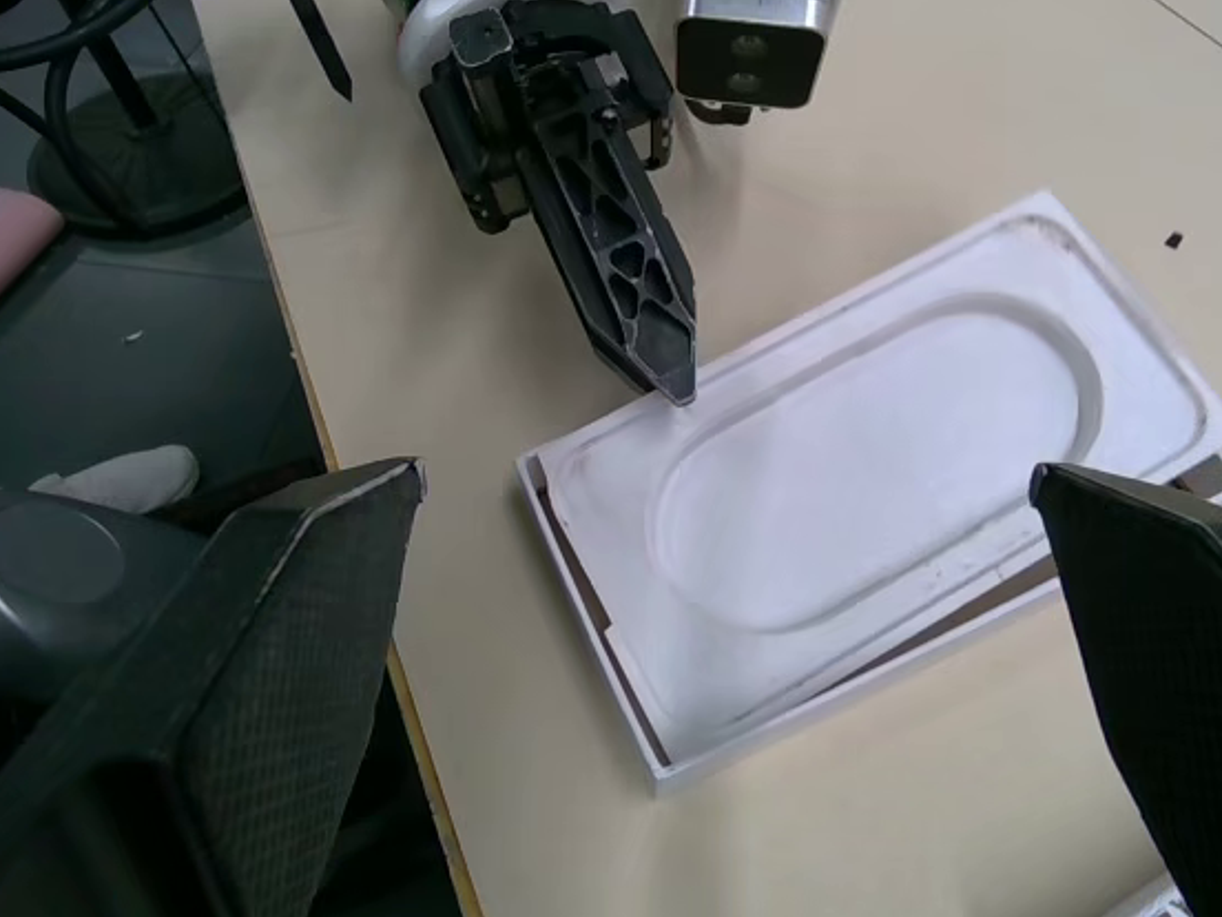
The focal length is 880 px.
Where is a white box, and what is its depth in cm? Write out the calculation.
Location: (616, 654)
Opposite edges: (585, 630), (1164, 332)
Size in the image = sqrt((1164 - 585)^2 + (630 - 332)^2) = 651 px
Real size ≈ 17.2 cm
Depth = focal length * real size / size in the image = 880 * 17.2 / 651 = 23.3 cm
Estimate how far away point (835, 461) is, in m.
0.233
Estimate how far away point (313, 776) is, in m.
0.070
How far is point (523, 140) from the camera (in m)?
0.218
